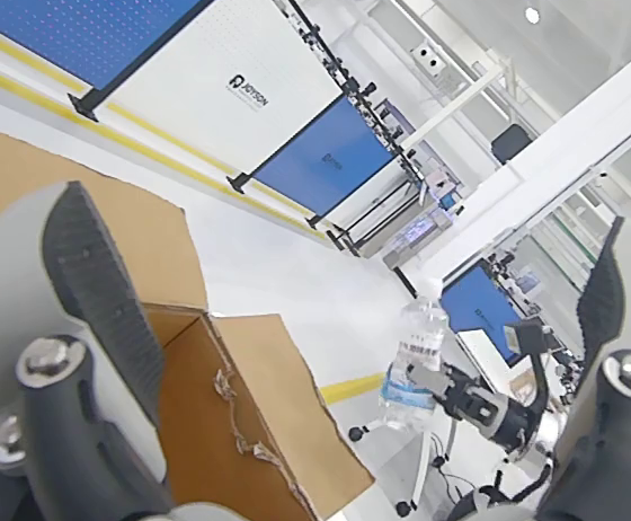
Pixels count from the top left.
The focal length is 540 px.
Is the surface at [409, 1] in excess of 20m from the lens? Write 1 for yes and 0 for no.
0
Less than 1.2m from the camera: is that where the box @ [234, 434] is? Write 1 for yes and 0 for no.
1
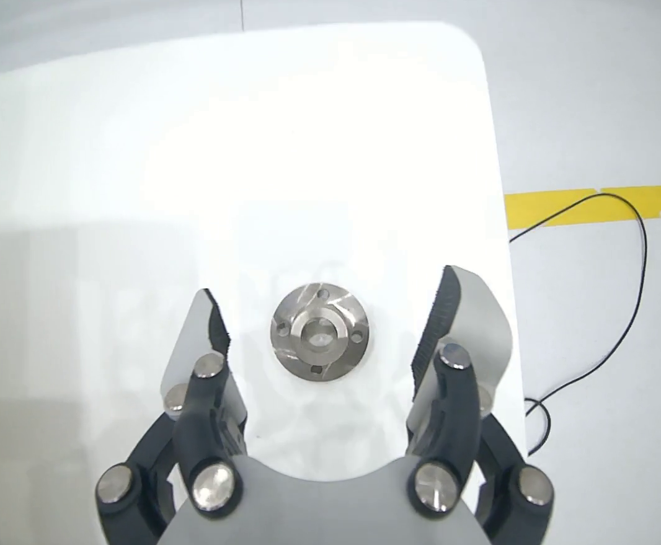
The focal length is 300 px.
Is the surface at [538, 381] in excess of 1m from the lens? Write 1 for yes and 0 for no.
0
Less than 0.3m from the camera: is that where the surface at [637, 400] is? Write 1 for yes and 0 for no.
0
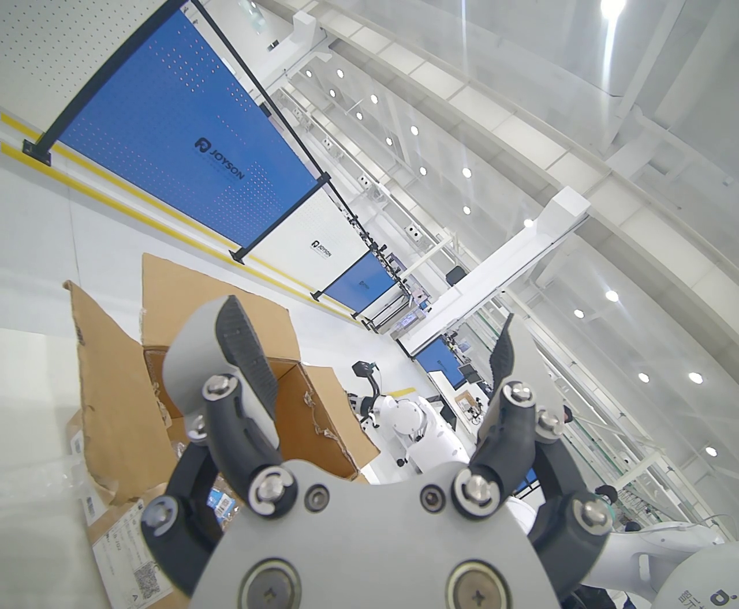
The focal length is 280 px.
Is the surface at [642, 309] in excess of 10m from the lens? Write 1 for yes and 0 for no.
0
Less than 2m from the camera: is that where the surface at [627, 58] is? Write 1 for yes and 0 for no.
0
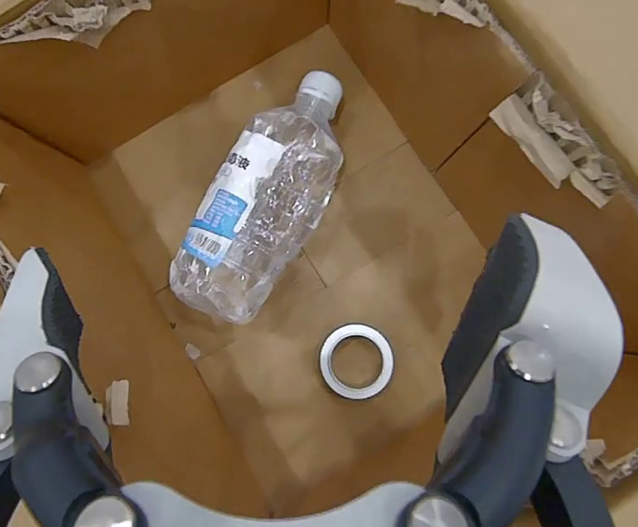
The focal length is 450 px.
Is the surface at [425, 41] in excess of 0.3m from the lens? Write 1 for yes and 0 for no.
0
Less than 0.21m from the camera: is that where the surface at [180, 197] is? Write 1 for yes and 0 for no.
0
